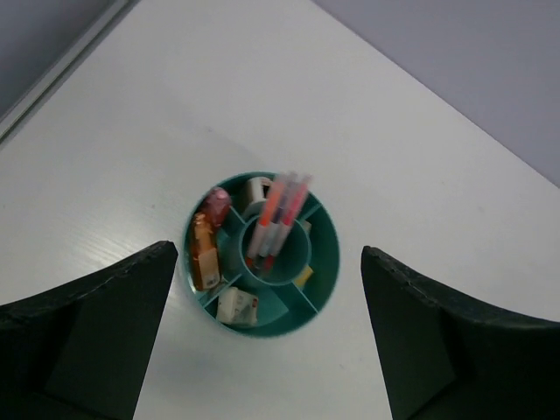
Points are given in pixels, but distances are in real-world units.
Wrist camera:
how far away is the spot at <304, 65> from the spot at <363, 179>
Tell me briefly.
Roughly 7.3 inches.
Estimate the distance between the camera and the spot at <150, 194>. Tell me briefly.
14.8 inches.
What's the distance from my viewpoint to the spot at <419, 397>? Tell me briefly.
About 3.4 inches from the camera.
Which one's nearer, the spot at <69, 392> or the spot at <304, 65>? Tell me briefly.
The spot at <69, 392> is closest.
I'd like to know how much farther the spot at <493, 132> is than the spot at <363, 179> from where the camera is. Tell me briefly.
I'd say 4.6 inches.
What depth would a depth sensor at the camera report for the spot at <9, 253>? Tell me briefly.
Its depth is about 12.5 inches.
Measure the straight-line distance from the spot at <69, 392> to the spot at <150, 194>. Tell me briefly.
Around 12.5 inches.
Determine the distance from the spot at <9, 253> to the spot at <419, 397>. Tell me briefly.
Approximately 14.6 inches.
